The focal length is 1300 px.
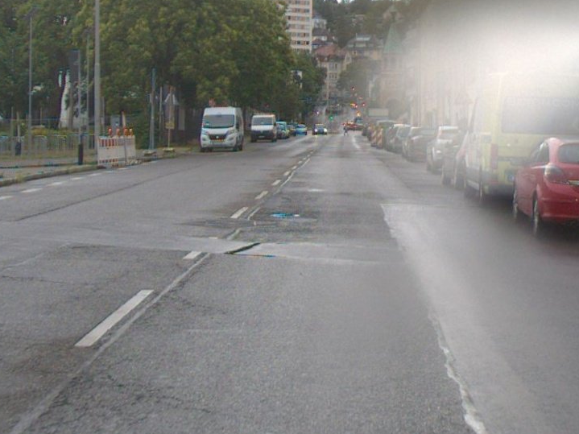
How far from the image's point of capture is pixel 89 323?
391 inches

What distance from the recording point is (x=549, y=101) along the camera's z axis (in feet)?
76.7

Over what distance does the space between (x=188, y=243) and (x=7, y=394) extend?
916cm

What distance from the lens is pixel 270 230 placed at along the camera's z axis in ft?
61.2

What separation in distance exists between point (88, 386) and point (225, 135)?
65773 millimetres

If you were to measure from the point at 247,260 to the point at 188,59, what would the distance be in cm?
6399

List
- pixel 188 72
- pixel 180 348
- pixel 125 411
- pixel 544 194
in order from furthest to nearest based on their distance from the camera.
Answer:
1. pixel 188 72
2. pixel 544 194
3. pixel 180 348
4. pixel 125 411

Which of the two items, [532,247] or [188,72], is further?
[188,72]

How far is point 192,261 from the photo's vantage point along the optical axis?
14.3m

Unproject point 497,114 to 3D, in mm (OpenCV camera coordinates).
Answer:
(3793, -1773, 23471)

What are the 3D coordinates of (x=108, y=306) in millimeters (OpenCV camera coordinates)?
(-1460, 684, 10772)

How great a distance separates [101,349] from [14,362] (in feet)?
2.10

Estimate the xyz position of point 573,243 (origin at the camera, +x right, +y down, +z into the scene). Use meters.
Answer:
(3.77, 0.35, 17.15)

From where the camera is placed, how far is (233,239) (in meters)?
17.3

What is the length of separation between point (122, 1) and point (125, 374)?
240ft

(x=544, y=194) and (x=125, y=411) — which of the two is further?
(x=544, y=194)

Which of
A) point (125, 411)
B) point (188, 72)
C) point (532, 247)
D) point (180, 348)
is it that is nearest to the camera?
point (125, 411)

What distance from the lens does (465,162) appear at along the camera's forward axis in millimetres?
28664

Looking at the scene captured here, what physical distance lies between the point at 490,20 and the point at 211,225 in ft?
165

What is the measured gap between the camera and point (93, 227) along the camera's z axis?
19182 millimetres

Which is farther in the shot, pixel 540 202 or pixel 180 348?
pixel 540 202

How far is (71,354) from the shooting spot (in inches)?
341

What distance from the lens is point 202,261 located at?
1429 centimetres
